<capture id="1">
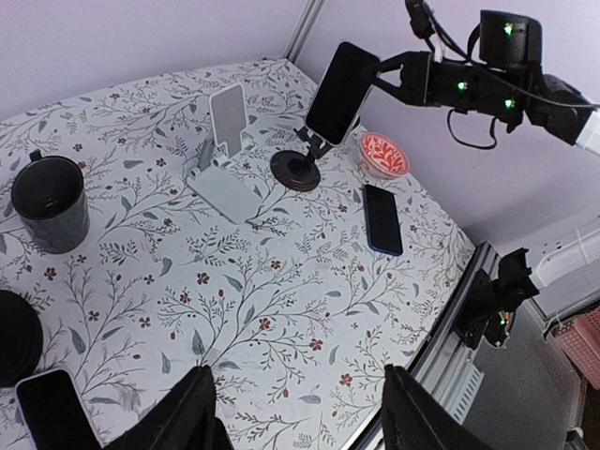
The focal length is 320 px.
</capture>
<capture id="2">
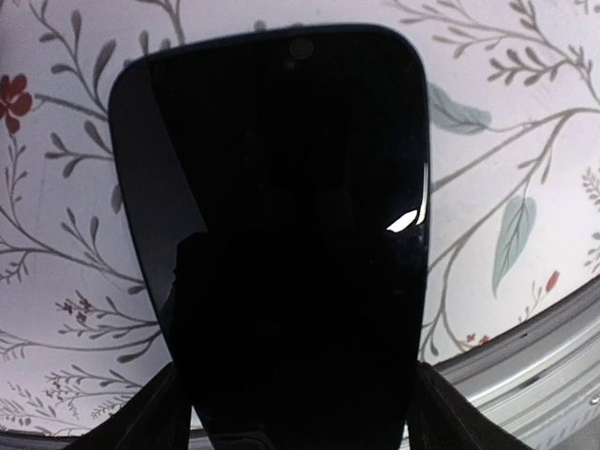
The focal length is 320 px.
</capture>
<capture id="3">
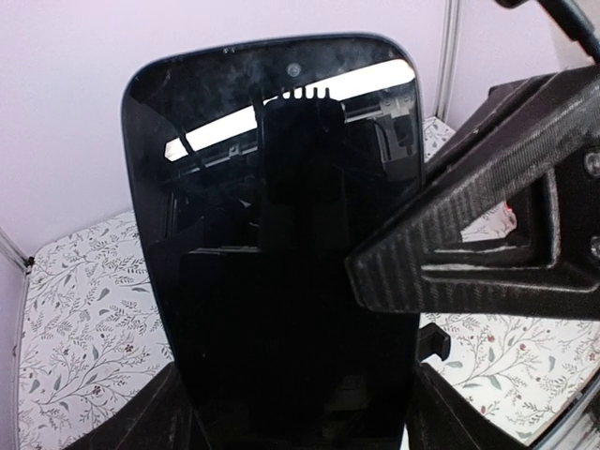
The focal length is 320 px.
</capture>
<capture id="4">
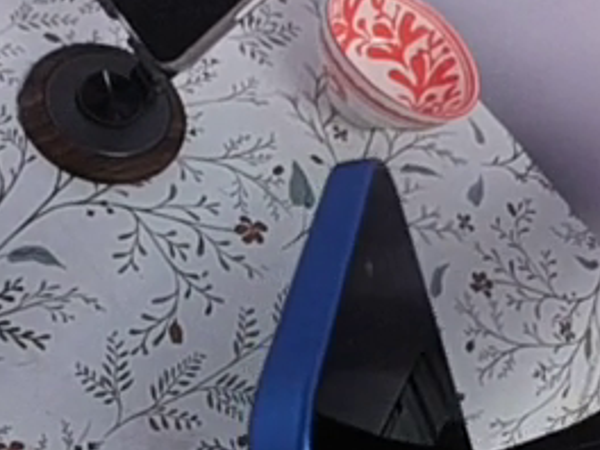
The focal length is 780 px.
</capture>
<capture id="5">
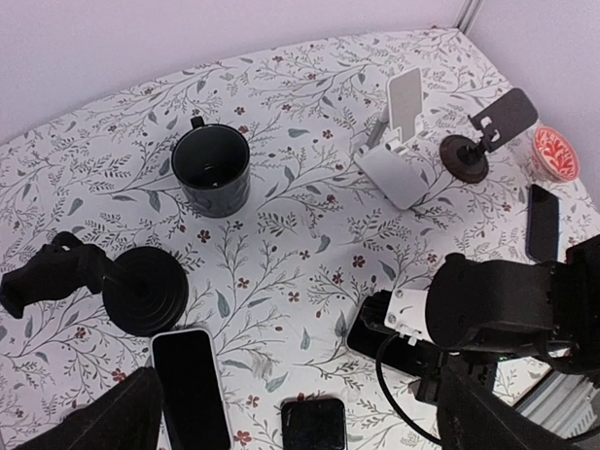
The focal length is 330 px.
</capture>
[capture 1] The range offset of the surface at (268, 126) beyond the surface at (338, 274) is 5 inches.
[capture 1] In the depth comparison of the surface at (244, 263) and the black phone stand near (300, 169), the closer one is the surface at (244, 263).
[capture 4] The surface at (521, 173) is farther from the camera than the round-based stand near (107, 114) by 7 inches.
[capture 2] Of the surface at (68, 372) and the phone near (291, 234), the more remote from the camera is the surface at (68, 372).
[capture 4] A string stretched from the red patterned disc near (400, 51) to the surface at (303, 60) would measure 3 inches.
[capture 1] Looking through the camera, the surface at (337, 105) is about 17 inches away.
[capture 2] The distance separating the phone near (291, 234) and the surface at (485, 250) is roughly 2 inches.
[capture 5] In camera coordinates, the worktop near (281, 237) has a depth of 16 inches.
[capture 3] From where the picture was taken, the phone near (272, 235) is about 3 inches away.
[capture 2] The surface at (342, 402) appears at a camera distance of 4 inches.
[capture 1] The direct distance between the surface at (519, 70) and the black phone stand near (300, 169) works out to 15 inches.
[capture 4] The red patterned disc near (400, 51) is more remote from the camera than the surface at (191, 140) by 4 inches.
